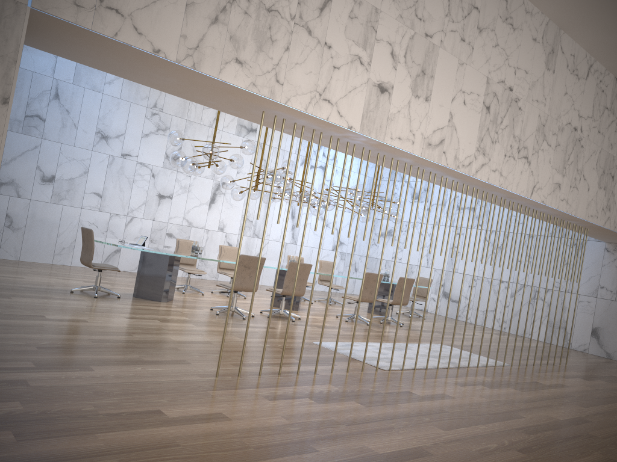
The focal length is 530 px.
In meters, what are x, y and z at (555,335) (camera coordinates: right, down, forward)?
(5.73, 2.43, 12.40)

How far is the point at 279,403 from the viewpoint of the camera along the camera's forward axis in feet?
14.3

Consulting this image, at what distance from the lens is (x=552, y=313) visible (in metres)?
12.5

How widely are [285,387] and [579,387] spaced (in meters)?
4.81

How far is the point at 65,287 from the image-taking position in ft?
27.6

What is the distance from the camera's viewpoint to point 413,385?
581 centimetres

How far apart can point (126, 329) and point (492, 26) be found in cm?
570

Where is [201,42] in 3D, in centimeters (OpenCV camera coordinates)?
(-83, -146, 412)

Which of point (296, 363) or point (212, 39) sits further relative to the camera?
point (296, 363)

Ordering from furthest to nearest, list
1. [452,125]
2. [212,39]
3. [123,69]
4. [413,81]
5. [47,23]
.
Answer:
1. [452,125]
2. [413,81]
3. [123,69]
4. [212,39]
5. [47,23]

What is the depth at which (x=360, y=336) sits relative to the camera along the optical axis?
28.2 ft

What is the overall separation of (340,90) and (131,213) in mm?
8263

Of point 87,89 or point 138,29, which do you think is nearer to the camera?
point 138,29

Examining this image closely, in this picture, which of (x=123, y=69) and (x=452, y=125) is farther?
(x=452, y=125)

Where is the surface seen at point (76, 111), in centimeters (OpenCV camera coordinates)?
(-483, -249, 1113)

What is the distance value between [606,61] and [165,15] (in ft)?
24.5

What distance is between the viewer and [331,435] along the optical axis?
151 inches

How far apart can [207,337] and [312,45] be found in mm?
3614

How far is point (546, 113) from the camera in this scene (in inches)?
301

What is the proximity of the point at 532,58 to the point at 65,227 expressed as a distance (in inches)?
367

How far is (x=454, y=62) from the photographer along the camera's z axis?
6.17m

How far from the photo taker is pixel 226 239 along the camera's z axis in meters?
13.7

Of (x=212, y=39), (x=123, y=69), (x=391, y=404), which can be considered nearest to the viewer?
(x=212, y=39)
